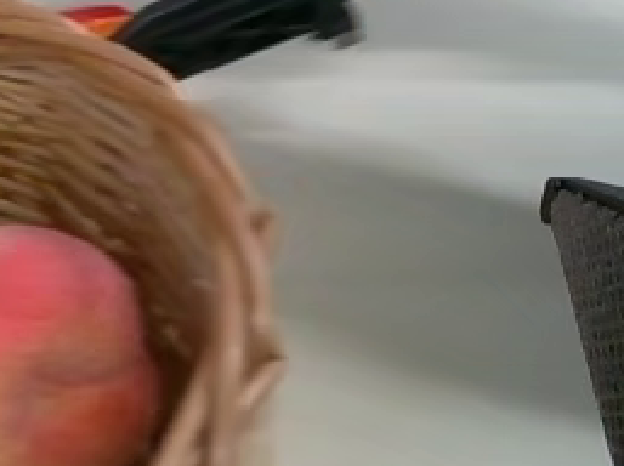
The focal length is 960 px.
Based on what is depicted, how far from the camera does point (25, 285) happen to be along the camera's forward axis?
205 mm

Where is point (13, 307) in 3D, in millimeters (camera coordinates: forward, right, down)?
(202, -64, 16)

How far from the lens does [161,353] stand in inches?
8.78

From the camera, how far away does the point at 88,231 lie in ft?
0.808

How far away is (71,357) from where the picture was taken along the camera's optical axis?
202 millimetres

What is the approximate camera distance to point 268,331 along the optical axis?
0.171 metres

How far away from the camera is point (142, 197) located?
8.80 inches

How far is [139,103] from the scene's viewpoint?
8.48 inches

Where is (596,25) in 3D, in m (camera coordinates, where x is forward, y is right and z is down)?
(0.444, 0.126, -0.094)

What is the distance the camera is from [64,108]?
235mm

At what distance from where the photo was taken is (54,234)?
22.0 centimetres

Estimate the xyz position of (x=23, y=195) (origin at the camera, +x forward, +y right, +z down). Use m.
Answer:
(0.255, -0.079, -0.010)
